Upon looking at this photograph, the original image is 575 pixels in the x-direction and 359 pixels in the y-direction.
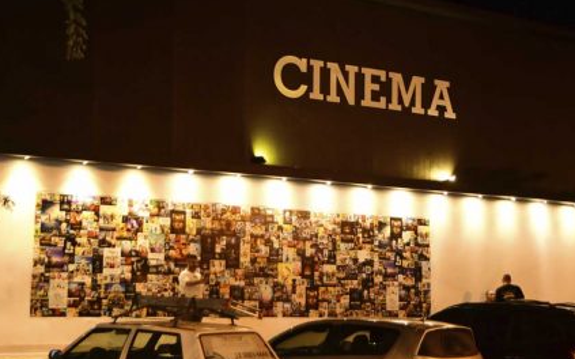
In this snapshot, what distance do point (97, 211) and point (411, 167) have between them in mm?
7071

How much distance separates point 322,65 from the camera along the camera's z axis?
754 inches

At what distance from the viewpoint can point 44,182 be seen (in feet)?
52.3

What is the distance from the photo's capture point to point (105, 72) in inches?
651

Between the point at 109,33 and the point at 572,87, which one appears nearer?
the point at 109,33

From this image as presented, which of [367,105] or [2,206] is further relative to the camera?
[367,105]

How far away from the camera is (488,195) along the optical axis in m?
20.5

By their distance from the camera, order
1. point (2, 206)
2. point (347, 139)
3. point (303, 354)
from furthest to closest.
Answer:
point (347, 139), point (2, 206), point (303, 354)

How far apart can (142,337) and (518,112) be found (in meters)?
13.8

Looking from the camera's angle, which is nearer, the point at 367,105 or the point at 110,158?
the point at 110,158

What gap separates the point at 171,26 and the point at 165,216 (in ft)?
11.6

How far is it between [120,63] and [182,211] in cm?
287

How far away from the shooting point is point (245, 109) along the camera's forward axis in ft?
59.2

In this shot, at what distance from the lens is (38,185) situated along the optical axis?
15.9 metres

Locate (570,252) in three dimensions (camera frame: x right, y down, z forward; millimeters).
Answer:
(6746, 1738, 21903)

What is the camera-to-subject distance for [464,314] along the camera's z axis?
43.4ft

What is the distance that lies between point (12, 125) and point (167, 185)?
9.55 feet

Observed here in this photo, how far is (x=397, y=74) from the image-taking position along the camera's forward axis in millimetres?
20147

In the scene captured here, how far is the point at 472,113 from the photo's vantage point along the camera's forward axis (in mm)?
21237

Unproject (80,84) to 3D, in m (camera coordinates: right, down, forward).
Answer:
(-3.56, -1.63, 16.29)

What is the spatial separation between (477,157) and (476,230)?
1730mm

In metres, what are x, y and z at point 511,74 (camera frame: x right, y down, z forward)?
(5.35, -2.52, 21.97)

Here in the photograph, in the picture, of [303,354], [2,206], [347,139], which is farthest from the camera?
[347,139]
